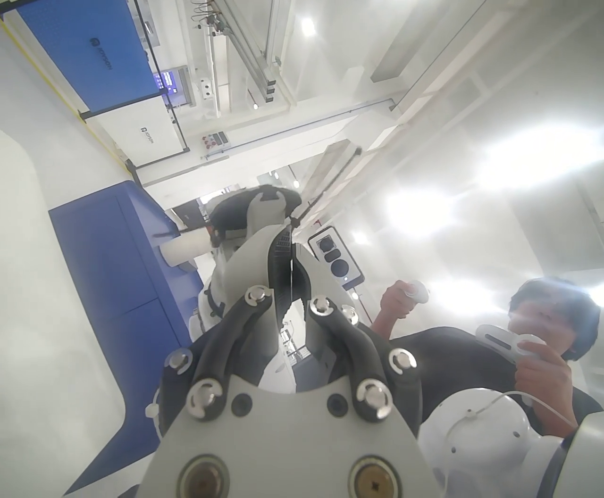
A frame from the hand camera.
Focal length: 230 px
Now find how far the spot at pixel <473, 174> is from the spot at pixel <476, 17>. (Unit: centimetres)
about 356.8 centimetres
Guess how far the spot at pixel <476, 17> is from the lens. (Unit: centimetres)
about 349.9 centimetres
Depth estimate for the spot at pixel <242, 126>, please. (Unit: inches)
about 180.5 inches
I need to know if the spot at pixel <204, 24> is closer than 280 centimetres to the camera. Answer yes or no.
no
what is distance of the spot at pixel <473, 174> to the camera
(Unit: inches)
about 231.8 inches
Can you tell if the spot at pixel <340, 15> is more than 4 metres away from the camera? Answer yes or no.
yes
